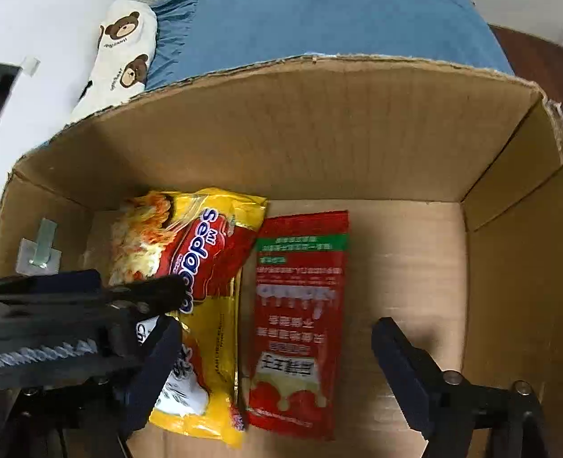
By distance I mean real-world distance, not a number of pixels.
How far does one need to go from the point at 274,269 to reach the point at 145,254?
0.085 m

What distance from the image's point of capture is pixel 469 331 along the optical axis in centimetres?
13.0

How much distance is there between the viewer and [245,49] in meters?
0.725

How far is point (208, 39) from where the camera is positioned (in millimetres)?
800

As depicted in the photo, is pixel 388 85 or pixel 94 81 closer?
pixel 388 85

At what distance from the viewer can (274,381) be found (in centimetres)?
15.0

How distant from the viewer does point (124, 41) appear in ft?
2.796

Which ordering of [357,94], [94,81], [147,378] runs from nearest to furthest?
1. [147,378]
2. [357,94]
3. [94,81]

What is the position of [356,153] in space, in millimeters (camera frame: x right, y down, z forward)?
(36, -37, 127)

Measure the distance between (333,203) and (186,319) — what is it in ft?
0.377

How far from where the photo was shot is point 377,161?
0.131m

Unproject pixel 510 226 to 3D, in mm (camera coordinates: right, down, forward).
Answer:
(111, -3, 100)

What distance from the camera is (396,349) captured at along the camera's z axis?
0.282ft

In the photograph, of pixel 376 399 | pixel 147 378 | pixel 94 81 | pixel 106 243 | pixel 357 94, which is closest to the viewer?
pixel 147 378

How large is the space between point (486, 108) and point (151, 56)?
47.60 inches

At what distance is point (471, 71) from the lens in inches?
2.77

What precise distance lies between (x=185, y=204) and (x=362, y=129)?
0.401 feet

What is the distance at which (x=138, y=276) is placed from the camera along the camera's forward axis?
160 millimetres

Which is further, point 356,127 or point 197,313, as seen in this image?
point 197,313

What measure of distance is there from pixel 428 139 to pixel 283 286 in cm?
11.6

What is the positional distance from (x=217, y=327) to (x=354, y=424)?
10.7 centimetres

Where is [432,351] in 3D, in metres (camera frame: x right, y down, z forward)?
(0.095, 0.075, 0.142)

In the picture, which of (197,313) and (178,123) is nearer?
(178,123)
